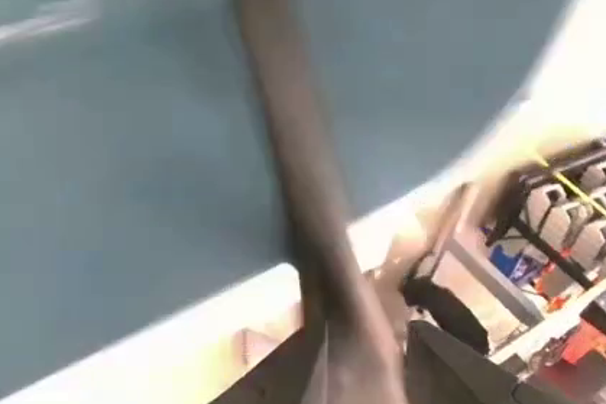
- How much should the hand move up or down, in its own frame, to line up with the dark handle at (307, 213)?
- 0.9 inches up.
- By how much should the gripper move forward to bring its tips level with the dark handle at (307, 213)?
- 1.1 inches.
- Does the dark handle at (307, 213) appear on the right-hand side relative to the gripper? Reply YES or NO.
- NO.
